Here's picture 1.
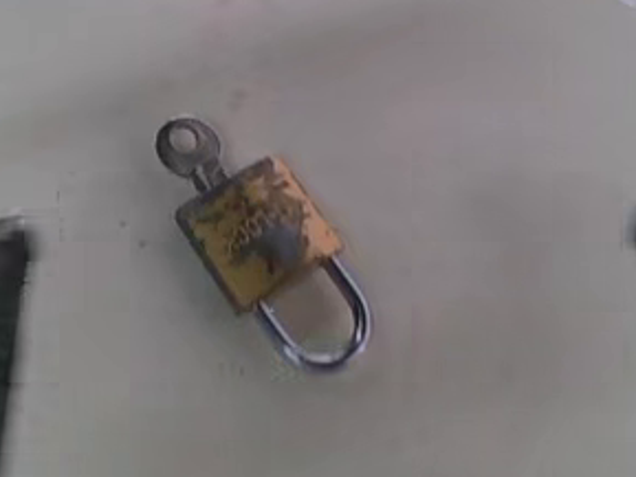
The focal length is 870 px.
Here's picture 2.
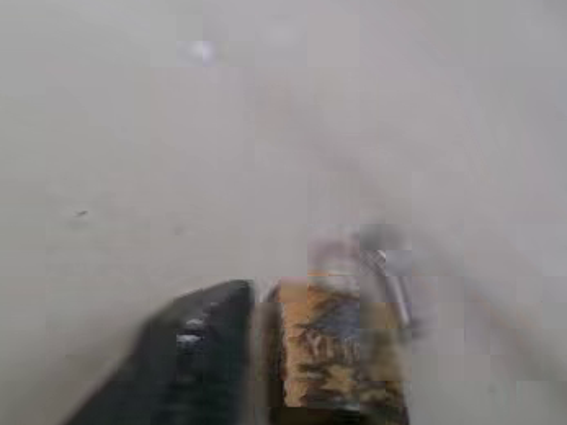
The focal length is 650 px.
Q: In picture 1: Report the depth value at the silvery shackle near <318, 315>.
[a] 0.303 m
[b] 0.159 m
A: b
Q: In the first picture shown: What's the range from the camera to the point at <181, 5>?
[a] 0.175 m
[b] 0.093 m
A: a
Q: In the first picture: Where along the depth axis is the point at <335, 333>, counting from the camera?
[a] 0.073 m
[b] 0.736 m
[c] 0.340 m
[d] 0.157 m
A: d
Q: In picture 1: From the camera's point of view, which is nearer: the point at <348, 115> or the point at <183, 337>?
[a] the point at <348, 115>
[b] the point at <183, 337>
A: b
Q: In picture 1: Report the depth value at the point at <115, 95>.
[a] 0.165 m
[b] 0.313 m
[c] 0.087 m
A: a
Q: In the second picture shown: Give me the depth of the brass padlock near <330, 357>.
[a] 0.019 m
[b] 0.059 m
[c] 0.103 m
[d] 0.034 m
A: c
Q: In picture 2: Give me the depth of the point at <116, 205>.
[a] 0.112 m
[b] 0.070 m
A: a
